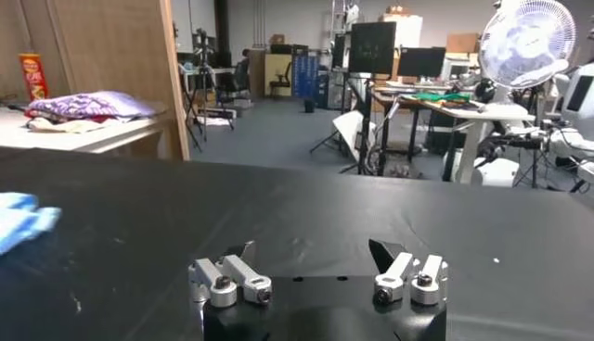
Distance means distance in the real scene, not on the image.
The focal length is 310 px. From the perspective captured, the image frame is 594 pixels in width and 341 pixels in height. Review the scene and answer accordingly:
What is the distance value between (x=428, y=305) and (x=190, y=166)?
0.572m

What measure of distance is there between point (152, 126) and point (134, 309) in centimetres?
98.6

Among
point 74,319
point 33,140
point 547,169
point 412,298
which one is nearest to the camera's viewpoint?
point 412,298

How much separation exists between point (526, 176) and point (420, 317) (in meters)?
3.298

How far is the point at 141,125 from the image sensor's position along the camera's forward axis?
105.8 cm

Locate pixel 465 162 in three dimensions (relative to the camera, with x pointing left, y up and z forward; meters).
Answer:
(-0.842, 0.064, 1.539)

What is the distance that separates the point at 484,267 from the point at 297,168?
8.617 ft

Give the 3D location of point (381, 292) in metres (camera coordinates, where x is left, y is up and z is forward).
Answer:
(-0.041, -0.057, 0.149)

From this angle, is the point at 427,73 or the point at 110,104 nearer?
the point at 110,104

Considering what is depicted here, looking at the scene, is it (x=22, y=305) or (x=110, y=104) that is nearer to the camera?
(x=22, y=305)

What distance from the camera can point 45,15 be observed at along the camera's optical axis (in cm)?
131.8

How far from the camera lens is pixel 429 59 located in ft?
11.685

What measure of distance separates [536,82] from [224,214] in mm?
1427

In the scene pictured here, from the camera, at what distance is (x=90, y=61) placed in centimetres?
137.8

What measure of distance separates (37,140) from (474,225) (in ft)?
3.351

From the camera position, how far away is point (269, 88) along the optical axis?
6.839 metres

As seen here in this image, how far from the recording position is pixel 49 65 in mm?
1377

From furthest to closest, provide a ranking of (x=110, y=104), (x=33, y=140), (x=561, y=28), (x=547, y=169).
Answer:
(x=547, y=169) > (x=561, y=28) > (x=110, y=104) > (x=33, y=140)

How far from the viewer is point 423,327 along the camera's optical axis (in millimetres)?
131

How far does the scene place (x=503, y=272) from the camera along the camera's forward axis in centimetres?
33.9

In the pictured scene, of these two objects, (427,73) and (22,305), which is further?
(427,73)

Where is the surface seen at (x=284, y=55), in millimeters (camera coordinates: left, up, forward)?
(320, 2599, 6596)

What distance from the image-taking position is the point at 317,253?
36.5 centimetres
